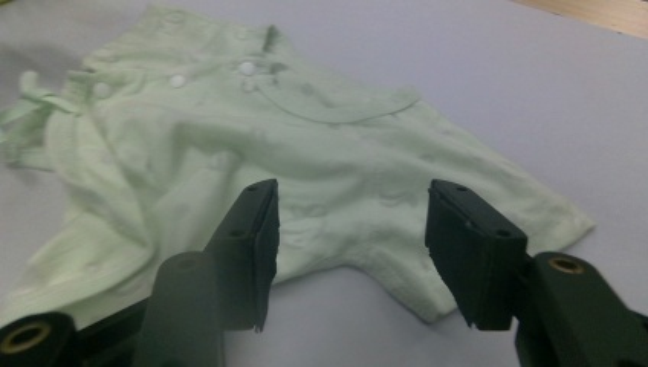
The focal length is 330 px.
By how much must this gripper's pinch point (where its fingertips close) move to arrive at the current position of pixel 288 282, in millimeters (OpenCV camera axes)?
(-24, 35, 25)

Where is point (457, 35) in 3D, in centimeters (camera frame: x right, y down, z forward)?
(9.3, -10.2, 23.0)

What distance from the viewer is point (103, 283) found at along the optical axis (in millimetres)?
98

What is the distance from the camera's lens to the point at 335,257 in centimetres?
14.1

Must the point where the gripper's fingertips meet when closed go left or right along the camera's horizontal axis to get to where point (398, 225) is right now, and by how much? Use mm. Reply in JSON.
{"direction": "right", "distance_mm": 24}

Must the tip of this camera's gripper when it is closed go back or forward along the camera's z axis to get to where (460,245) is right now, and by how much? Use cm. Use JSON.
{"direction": "back", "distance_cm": 3.3}

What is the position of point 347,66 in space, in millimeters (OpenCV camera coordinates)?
(16, -76, 216)

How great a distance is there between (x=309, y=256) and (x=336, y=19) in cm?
19.0

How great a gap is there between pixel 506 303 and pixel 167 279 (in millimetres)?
70

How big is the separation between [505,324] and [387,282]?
0.063 metres

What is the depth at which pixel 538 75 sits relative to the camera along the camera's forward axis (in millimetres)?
203

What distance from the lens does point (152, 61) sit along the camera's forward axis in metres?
0.231

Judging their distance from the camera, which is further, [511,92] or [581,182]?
[511,92]

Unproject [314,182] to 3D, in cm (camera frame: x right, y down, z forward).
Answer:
(-0.5, 0.0, 16.1)

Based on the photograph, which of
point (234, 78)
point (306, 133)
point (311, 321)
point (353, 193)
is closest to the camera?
point (311, 321)

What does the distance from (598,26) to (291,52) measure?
0.698 ft

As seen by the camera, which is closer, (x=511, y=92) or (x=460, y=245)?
(x=460, y=245)

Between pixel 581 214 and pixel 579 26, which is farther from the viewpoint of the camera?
pixel 579 26

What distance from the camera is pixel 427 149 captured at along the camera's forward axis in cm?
17.3

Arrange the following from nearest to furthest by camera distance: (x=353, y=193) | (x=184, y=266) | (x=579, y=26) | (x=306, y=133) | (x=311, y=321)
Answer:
(x=184, y=266)
(x=311, y=321)
(x=353, y=193)
(x=306, y=133)
(x=579, y=26)

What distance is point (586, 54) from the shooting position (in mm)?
211

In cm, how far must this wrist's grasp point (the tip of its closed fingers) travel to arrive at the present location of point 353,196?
4.1

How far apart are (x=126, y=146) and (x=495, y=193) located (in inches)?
7.08

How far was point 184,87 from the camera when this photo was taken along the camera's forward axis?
0.201 m

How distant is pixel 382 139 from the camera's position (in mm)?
173

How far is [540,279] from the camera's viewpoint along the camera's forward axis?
6.3 cm

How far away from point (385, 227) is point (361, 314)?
38 mm
